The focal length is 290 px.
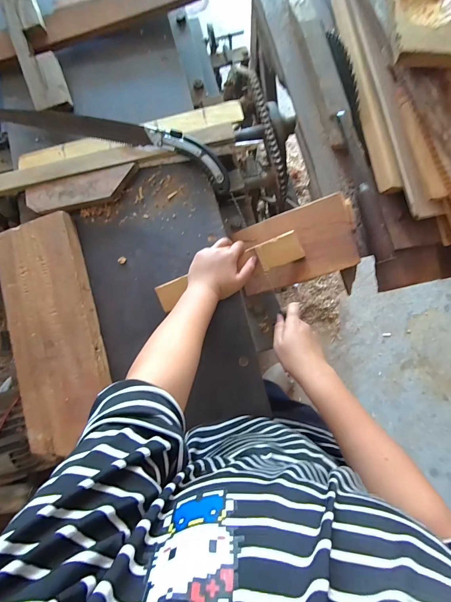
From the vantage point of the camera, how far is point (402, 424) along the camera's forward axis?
1.29 m

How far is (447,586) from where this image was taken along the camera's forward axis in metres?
0.19

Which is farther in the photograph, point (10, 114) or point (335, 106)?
point (10, 114)

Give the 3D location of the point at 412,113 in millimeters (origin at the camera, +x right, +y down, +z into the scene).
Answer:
(296, -298, 433)

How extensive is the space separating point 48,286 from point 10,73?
510 mm

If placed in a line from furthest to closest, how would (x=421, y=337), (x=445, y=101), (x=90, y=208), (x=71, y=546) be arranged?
(x=421, y=337)
(x=90, y=208)
(x=445, y=101)
(x=71, y=546)

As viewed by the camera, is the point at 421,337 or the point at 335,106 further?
the point at 421,337

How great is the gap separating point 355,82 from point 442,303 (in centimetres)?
116.9

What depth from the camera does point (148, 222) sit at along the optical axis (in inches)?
22.88

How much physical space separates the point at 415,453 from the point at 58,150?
1651 mm

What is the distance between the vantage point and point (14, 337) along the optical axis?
542 mm

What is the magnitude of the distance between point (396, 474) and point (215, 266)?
370 millimetres

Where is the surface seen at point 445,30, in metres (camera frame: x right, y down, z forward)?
(0.324, -0.399, 0.392)

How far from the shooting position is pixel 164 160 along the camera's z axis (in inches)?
22.82

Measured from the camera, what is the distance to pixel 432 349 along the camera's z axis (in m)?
1.31

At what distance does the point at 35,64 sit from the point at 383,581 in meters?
0.91

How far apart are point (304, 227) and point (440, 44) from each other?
0.32 meters

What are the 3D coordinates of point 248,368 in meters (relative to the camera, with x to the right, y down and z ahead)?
(0.044, 0.124, 0.565)

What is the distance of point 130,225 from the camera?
582 millimetres

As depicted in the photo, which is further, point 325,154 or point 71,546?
point 325,154

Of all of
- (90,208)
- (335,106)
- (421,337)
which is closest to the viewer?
(335,106)

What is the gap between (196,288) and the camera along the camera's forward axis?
48.4cm

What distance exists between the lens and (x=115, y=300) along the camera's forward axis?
0.57 meters
